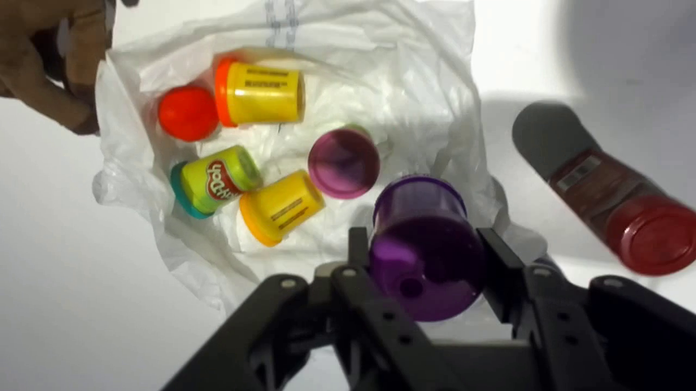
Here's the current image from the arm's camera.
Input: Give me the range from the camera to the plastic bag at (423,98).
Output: About 27.7 centimeters.
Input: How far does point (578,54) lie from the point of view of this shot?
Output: About 28.3 centimeters.
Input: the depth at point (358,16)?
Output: About 25.8 centimeters.
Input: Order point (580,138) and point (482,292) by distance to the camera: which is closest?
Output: Point (482,292).
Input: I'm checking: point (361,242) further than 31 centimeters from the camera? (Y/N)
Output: N.
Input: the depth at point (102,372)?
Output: About 49.8 centimeters.
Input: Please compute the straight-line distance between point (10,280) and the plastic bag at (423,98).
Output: About 50.9 centimeters.
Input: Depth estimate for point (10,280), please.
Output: About 46.2 centimeters.
